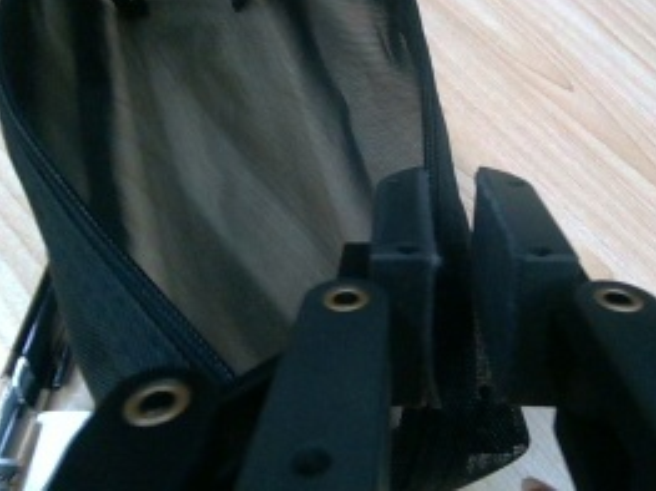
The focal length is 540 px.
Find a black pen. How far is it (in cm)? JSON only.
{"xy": [38, 360], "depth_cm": 13.9}
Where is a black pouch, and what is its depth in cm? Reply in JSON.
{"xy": [210, 71], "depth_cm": 20.0}
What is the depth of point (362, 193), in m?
0.190
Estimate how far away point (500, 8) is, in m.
0.259
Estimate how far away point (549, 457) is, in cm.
16.0
